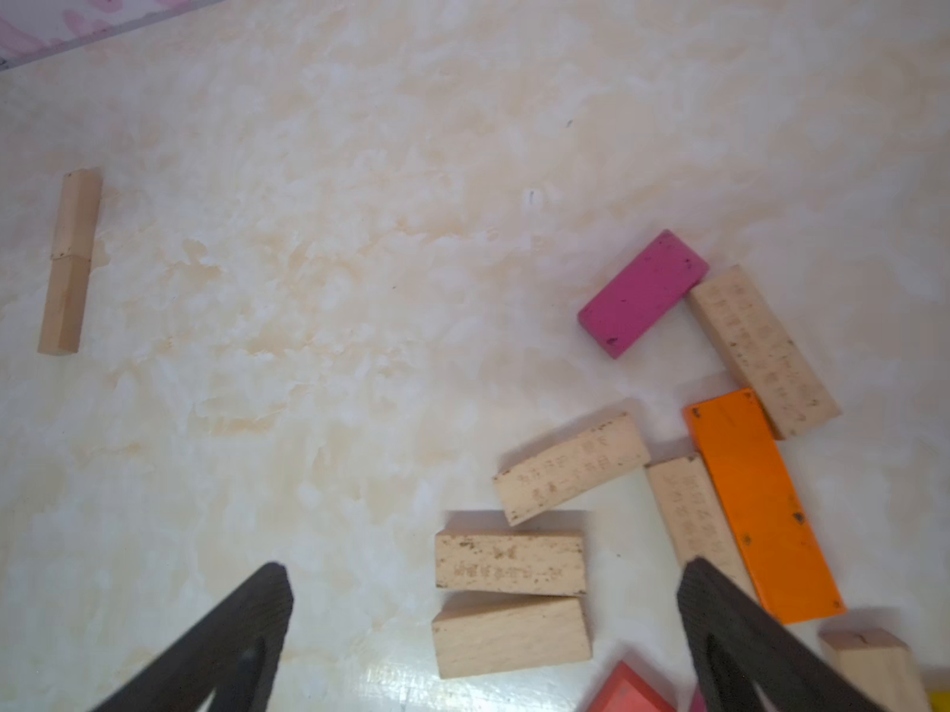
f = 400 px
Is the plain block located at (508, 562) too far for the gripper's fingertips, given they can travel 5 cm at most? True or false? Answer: true
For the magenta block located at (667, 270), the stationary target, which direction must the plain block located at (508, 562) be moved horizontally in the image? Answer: right
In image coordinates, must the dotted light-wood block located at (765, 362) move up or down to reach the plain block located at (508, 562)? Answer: down
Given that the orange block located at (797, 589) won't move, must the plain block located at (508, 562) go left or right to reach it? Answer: right
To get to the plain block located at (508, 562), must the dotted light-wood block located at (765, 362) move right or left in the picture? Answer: left
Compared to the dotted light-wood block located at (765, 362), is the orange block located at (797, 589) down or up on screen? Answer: down
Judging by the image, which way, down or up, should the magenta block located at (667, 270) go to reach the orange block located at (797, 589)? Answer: down
